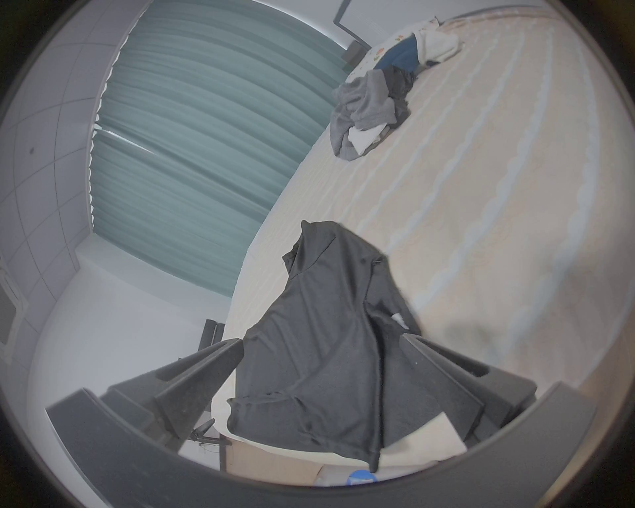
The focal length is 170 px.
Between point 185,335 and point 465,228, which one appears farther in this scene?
point 185,335

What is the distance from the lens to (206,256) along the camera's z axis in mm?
1978

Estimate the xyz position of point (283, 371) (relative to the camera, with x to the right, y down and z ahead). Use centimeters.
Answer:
(-6.0, 21.1, 26.9)

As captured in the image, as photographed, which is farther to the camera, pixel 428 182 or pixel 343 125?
pixel 343 125

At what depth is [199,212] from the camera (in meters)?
1.61

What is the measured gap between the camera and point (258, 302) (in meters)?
0.59

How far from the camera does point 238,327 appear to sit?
0.69 meters

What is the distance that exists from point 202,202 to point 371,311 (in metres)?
1.97

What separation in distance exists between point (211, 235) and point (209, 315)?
119.4 cm

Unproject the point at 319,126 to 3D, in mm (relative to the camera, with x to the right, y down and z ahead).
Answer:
(28, -1134, 1301)

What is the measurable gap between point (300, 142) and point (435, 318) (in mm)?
1646

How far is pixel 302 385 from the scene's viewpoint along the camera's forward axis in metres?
0.21

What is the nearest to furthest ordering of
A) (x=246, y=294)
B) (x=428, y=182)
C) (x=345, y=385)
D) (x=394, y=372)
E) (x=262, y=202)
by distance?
(x=394, y=372) → (x=345, y=385) → (x=428, y=182) → (x=246, y=294) → (x=262, y=202)

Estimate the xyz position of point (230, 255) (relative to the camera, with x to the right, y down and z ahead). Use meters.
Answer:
(-1.103, 0.018, 2.035)

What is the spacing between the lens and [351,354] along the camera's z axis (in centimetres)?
17.7

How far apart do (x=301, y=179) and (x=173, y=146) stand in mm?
1416

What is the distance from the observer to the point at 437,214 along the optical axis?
165 millimetres

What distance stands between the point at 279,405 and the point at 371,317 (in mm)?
239

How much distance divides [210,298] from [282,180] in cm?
202.5

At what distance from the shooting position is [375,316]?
0.529 feet

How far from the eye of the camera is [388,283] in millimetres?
182

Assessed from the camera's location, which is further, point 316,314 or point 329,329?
point 316,314

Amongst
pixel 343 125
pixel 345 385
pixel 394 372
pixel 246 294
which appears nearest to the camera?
pixel 394 372
